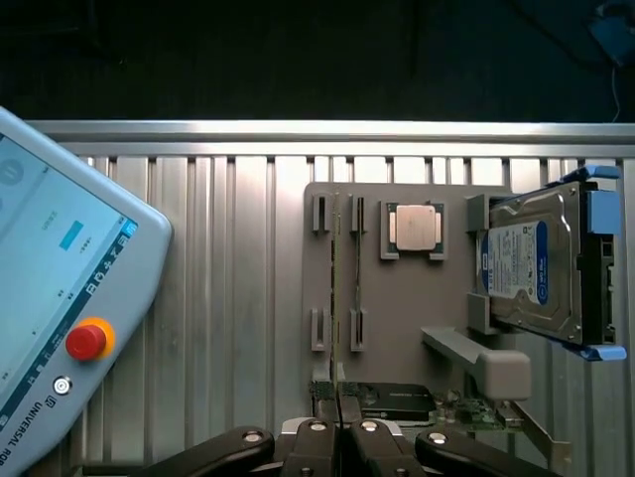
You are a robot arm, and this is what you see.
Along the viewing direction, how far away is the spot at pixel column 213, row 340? Approx. 15.1 inches.
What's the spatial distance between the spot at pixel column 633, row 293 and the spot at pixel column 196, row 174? Approx. 18.1 inches.
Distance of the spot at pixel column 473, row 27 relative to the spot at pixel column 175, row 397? Approx. 55.6 inches.
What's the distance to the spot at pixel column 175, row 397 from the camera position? Approx. 14.9 inches.
